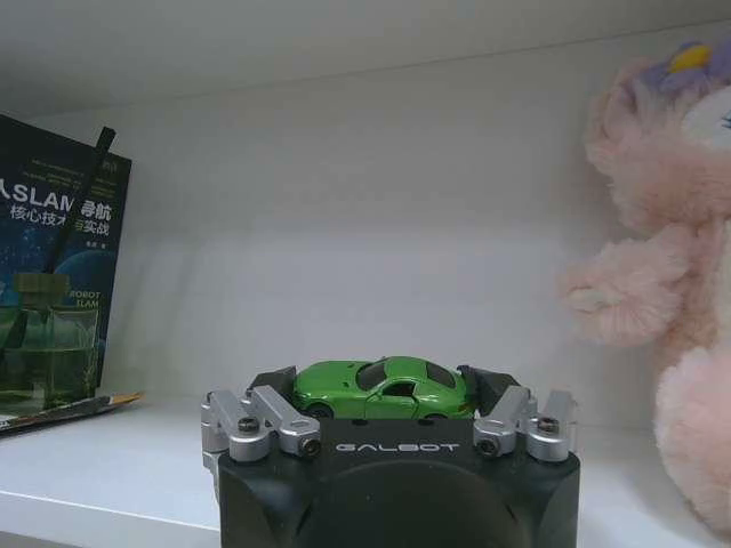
Estimate depth: the green toy car at (382,388). Report lengths in inches.
Answer: 7.3 inches
Estimate depth: the spot at pixel (649,442). Report lengths in inches.
Answer: 12.0 inches
Estimate depth: the spot at pixel (540,175). Report lengths in inches.
Answer: 14.8 inches
Estimate depth: the spot at pixel (264,355). Report lengths in inches.
Answer: 17.2 inches
